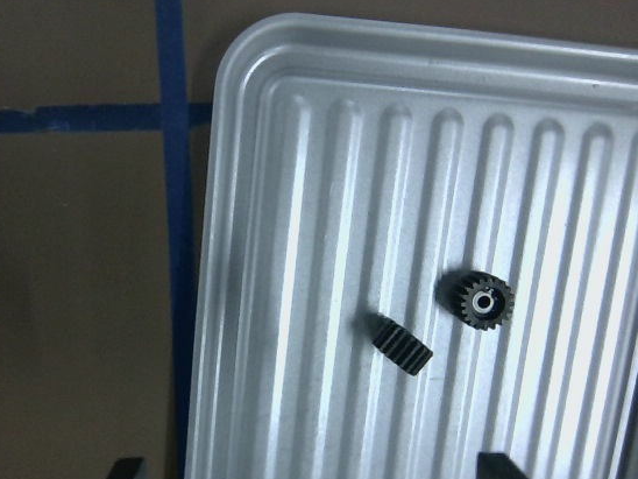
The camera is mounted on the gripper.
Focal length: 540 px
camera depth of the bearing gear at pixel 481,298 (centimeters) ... 21.5
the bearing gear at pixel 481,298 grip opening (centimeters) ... 2.4
